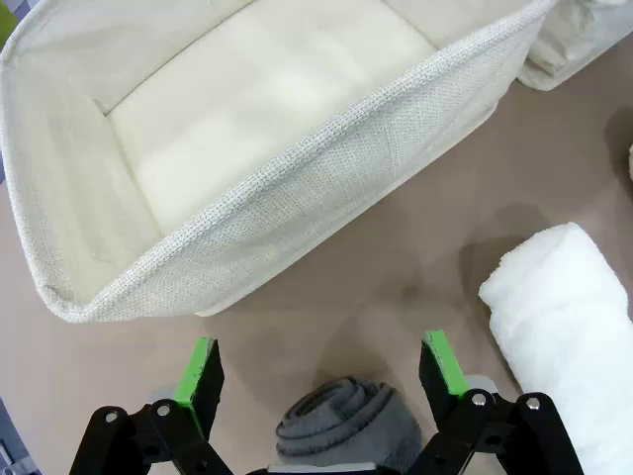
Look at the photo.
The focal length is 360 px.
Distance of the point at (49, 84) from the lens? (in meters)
That's 0.192 meters.
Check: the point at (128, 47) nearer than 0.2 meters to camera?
No
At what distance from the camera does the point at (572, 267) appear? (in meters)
That's 0.156 meters.
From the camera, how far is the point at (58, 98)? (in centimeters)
The point at (58, 98) sits about 20.2 centimeters away.
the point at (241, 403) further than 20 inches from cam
No
